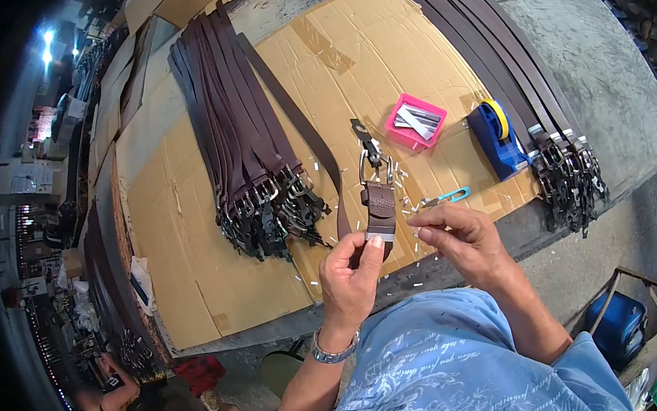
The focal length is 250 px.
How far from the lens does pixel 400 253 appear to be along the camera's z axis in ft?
1.600

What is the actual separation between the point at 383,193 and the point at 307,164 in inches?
12.26

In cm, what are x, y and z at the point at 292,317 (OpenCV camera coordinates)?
(-10.1, 28.9, 60.2)

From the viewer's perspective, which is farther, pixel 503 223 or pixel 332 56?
pixel 332 56

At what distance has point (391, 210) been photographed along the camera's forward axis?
283 millimetres

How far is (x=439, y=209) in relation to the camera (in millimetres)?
239

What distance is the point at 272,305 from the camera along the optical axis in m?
0.608

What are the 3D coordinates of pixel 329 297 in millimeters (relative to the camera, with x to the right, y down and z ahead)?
(-1, 103, 266)

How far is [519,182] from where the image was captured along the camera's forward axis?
40.4 centimetres

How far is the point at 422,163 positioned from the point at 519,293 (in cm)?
33.9

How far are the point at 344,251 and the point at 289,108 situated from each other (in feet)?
1.484

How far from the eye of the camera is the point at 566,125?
34.2cm

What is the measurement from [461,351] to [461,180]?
0.334m

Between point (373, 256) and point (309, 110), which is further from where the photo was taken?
point (309, 110)

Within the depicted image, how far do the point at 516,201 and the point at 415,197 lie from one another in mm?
222

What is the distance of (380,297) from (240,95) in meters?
0.654

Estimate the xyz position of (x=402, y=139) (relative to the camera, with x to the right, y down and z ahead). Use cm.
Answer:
(15.2, -14.1, 49.0)

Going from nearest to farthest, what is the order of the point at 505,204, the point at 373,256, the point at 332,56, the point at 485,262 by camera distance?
1. the point at 485,262
2. the point at 373,256
3. the point at 505,204
4. the point at 332,56

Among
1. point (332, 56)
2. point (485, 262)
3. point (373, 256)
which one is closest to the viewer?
point (485, 262)

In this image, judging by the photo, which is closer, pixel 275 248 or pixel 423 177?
pixel 423 177

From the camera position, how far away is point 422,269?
0.487 m

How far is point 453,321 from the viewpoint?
30.6 centimetres

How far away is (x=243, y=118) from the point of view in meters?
0.615
